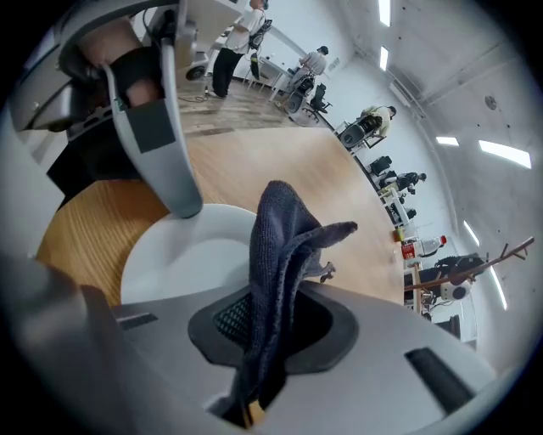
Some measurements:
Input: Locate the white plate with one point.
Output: <182, 256>
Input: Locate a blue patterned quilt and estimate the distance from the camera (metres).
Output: I can't see the blue patterned quilt here.
